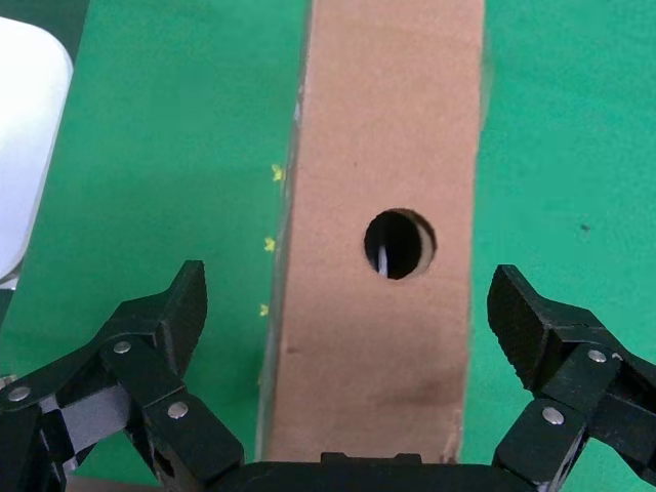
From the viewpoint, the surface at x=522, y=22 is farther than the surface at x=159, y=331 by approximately 31.0 centimeters.
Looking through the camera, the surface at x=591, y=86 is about 41.3 centimeters away.
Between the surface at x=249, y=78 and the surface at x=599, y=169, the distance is 32.0 centimeters.
